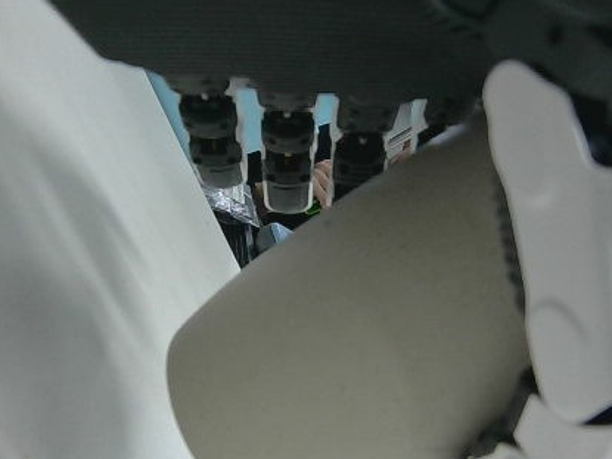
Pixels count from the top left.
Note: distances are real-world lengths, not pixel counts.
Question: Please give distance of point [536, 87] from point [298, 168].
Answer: roughly 4.6 inches

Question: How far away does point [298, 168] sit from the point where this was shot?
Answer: roughly 7.5 inches

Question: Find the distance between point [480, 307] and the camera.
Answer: roughly 4.4 inches

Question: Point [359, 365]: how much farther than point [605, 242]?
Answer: roughly 1.7 inches

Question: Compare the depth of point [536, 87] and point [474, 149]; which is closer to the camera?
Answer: point [536, 87]

